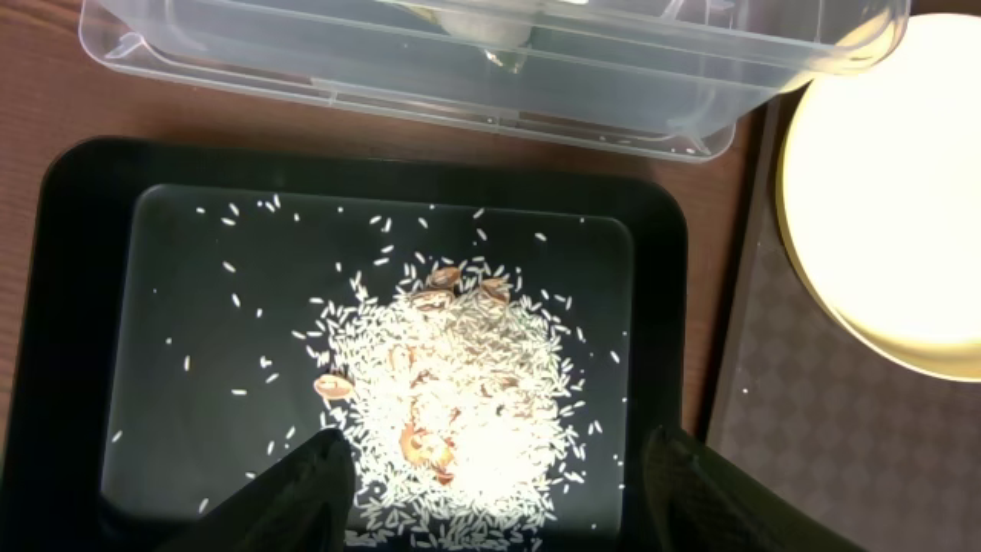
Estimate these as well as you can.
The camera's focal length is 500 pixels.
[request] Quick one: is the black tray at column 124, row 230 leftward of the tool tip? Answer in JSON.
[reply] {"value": true}
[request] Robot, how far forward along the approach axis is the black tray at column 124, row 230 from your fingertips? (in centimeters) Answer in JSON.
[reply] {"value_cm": 15.0}
